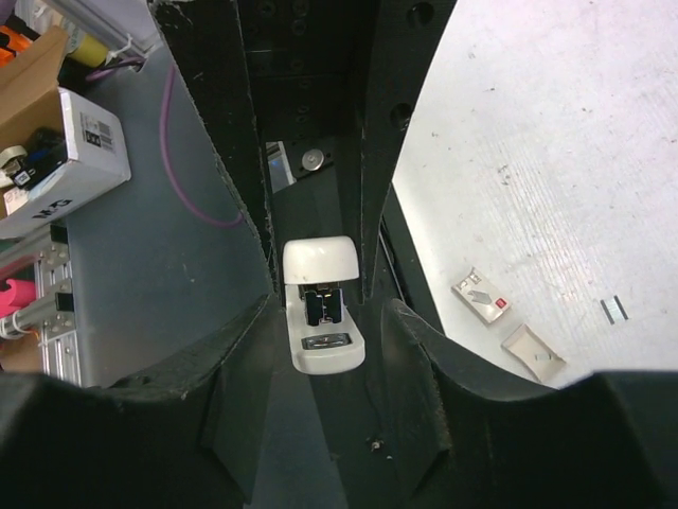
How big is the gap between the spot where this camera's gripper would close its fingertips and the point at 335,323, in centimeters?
1.7

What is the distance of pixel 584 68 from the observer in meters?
0.438

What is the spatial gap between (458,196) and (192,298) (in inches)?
14.80

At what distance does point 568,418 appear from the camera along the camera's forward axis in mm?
37

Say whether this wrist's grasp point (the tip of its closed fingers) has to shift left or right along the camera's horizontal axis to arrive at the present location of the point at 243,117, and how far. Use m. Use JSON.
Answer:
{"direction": "left", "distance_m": 0.026}

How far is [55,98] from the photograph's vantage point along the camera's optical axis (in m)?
0.622

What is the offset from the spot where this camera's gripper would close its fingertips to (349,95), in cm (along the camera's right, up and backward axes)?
(0.8, 7.8, -0.8)

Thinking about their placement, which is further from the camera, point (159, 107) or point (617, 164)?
point (159, 107)

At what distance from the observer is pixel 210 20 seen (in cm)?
10.5

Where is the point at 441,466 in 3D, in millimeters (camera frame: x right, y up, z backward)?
(17, -34, -66)

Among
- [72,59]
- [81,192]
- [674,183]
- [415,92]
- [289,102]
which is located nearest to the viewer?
[415,92]

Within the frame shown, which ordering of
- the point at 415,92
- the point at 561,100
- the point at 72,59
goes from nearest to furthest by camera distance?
the point at 415,92 < the point at 561,100 < the point at 72,59

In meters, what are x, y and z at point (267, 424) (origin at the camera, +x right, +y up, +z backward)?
(-0.083, -0.206, -0.499)

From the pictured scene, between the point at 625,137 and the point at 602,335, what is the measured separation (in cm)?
19.8

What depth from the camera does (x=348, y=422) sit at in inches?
18.09

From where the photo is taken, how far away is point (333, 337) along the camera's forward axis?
0.162 m

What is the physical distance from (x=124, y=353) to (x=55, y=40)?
0.508 metres

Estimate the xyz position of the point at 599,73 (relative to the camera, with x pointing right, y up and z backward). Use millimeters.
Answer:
(275, 188, -432)

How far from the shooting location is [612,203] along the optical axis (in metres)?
0.404

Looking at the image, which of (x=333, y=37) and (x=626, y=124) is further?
(x=626, y=124)

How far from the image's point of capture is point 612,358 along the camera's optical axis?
0.379 meters

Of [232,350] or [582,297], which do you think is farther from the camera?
[582,297]

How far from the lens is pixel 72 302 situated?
664 millimetres

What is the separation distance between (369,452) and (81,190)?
565 millimetres

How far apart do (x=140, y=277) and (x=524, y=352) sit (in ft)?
1.738

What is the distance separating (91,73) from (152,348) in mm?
487

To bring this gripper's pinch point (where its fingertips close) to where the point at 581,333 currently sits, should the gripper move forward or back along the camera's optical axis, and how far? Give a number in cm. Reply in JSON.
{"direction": "forward", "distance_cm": 24.4}
